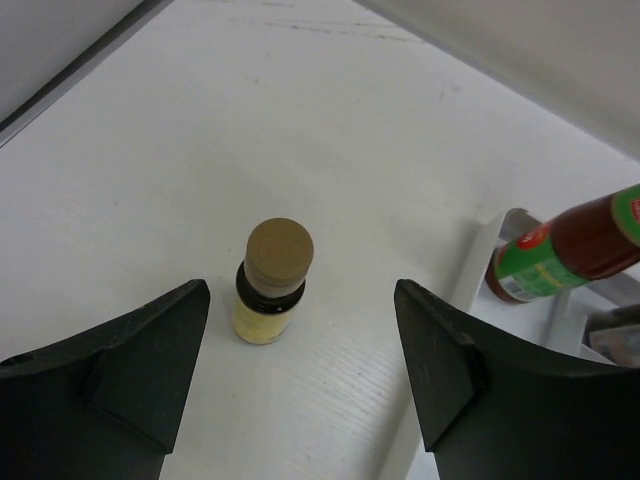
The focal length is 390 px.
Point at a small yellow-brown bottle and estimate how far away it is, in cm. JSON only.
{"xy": [272, 272], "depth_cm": 15.8}
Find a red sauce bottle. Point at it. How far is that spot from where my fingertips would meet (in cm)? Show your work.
Where the fingertips would meet: at (300, 289), depth ≈ 14.9 cm
Red sauce bottle: at (590, 242), depth ≈ 24.7 cm
Forward = object depth - fingertip depth = 24.7 - 14.9 = 9.8 cm
Right of the fingertips ≈ 18.2 cm
Down from the fingertips ≈ -1.9 cm
Total distance = √(forward² + right² + down²) = √(9.8² + 18.2² + (-1.9)²) = 20.8 cm
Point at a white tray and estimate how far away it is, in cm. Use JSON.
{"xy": [552, 322], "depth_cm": 34.1}
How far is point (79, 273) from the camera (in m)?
0.287
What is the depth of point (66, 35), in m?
0.380
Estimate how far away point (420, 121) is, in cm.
40.2
